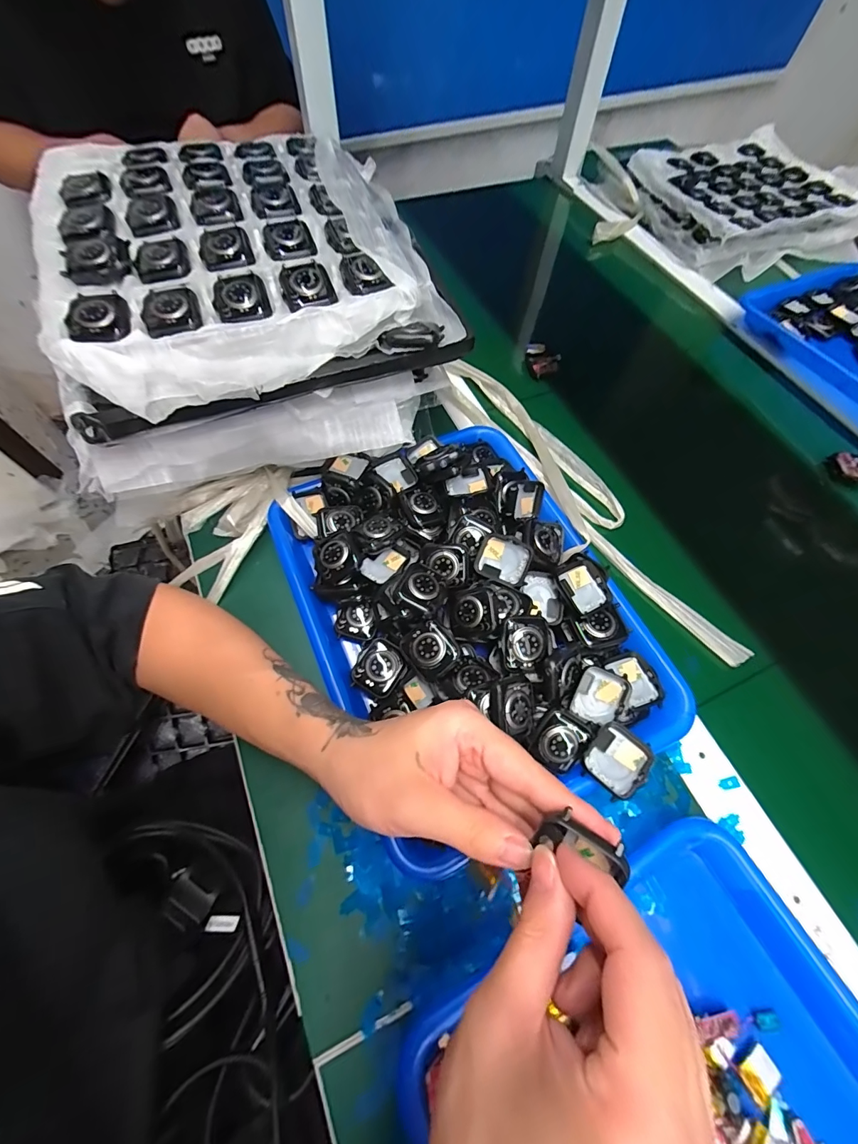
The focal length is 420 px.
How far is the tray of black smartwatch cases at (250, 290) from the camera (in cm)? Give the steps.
Endpoints: (38, 338), (470, 338)
Physical span ≈ 38.8 cm
Span in the image = 470 - 38 = 432 px
Distance = focal length · physical span / span in the image = 420 · 38.8 / 432 = 37.7 cm
